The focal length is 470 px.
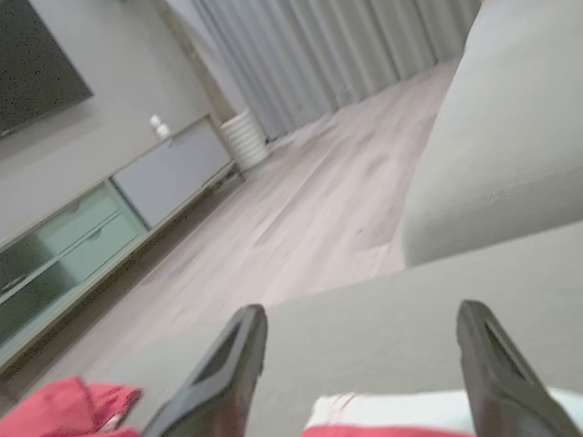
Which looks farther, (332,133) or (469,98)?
(332,133)

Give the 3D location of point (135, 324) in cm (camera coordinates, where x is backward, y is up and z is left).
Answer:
(-194.9, -42.7, 62.0)

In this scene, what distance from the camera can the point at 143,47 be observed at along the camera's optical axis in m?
3.54

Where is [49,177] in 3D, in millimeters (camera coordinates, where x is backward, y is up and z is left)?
(-2668, 202, 1245)

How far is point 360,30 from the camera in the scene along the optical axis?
371.7cm

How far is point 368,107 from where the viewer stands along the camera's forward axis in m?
3.48

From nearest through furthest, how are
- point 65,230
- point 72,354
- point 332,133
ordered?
point 72,354
point 65,230
point 332,133

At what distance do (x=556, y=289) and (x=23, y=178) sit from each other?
8.943 feet

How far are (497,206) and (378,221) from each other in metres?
1.02

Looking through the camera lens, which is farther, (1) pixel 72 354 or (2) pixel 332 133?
(2) pixel 332 133

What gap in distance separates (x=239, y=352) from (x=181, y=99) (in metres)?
3.79

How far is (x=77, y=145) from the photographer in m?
2.87

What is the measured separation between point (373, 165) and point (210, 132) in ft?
4.77

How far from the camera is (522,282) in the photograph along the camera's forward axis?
29.7cm

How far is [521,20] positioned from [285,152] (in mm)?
2441

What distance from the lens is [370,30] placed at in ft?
12.10

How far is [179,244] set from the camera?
272.9 cm

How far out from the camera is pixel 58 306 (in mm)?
2119

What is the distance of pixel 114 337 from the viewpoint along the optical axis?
1929 millimetres

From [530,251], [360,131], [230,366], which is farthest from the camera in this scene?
[360,131]

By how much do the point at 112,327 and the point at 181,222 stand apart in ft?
4.13

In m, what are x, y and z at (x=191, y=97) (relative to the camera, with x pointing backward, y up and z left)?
(-3.787, 0.886, 0.728)

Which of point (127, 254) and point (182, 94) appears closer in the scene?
point (127, 254)
